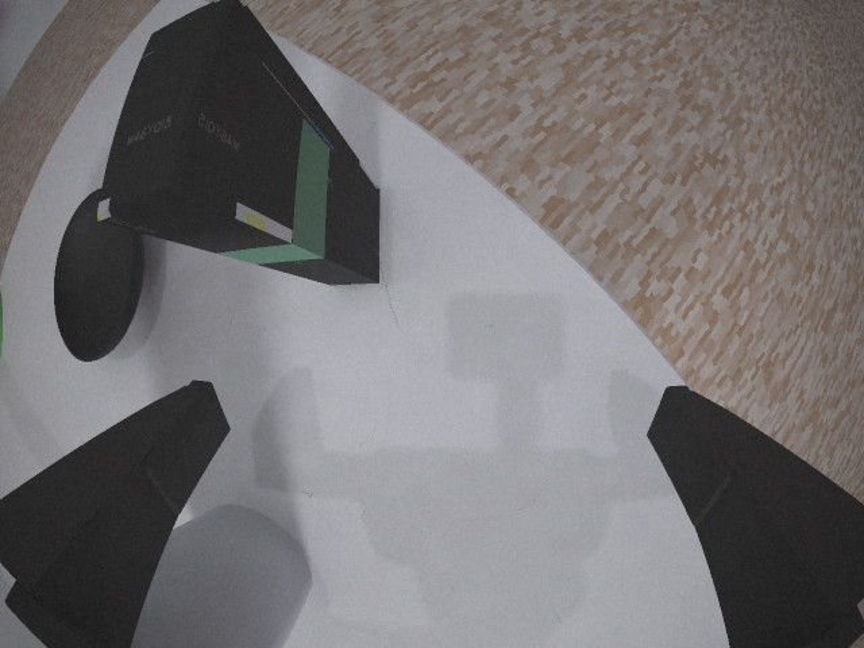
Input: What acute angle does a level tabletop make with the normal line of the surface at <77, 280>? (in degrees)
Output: About 50 deg.
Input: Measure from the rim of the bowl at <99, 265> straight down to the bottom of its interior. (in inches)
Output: About 0.8 inches.
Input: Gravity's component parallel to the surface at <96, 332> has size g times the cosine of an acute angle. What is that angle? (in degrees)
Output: About 55 deg.
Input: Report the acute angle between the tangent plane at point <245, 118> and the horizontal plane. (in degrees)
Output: About 90 deg.
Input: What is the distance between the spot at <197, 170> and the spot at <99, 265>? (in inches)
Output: About 7.8 inches.
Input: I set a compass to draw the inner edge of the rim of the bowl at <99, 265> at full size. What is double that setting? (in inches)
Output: About 3.4 inches.
